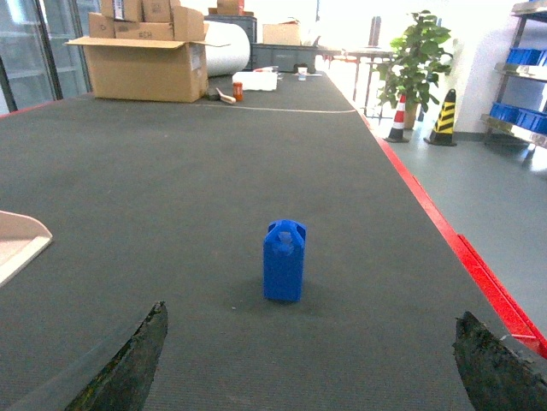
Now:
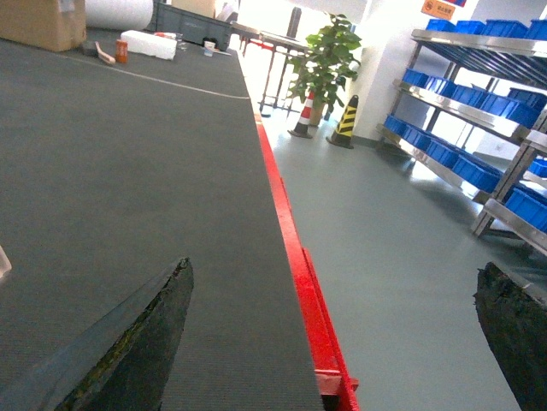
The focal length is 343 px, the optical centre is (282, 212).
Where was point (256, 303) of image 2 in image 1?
[434, 280]
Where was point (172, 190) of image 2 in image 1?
[324, 196]
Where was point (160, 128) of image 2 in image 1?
[292, 148]
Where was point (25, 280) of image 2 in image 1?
[252, 268]
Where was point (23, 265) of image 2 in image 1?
[246, 258]
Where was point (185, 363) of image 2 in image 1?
[393, 325]
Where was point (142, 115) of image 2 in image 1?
[274, 140]
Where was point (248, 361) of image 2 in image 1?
[446, 325]
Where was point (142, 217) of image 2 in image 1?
[311, 219]
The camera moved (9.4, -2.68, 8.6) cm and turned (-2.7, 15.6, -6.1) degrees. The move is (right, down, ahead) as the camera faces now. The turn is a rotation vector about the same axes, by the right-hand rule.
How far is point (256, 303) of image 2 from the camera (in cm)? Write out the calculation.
Same point in image 1: (434, 280)
Lens distortion: small
With the camera's turn undone = (434, 280) rotated by (2.7, -15.6, 6.1) degrees = (325, 269)
Disparity in x = 325 - 256 = 69 px
Pixels from centre = 325 - 282 = 43 px
Depth = (focal length × move right - pixels from centre × move ahead) / disparity = (343 × 9.4 - 43 × 8.6) / 69 = (3224.2 - 369.8) / 69 = 2854.4 / 69 = 41.4 cm
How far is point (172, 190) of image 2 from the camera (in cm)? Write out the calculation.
Same point in image 1: (324, 196)
Lens distortion: small
With the camera's turn undone = (324, 196) rotated by (2.7, -15.6, 6.1) degrees = (233, 179)
Disparity in x = 233 - 172 = 61 px
Pixels from centre = 233 - 282 = -49 px
Depth = (focal length × move right - pixels from centre × move ahead) / disparity = (343 × 9.4 - (-49) × 8.6) / 61 = (3224.2 - (-421.4)) / 61 = 3645.6 / 61 = 59.8 cm
